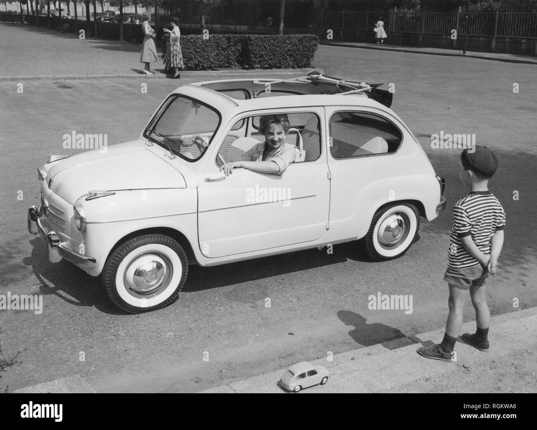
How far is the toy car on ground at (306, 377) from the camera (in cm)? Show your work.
Edge pixels: (278, 383), (327, 369)
Real span ≈ 32.9 cm
Apparent span = √((327 - 278)² + (383 - 369)²) = 51 px
Focal length ≈ 610 px
Depth = focal length · real span / apparent span = 610 · 32.9 / 51 = 393.5 cm
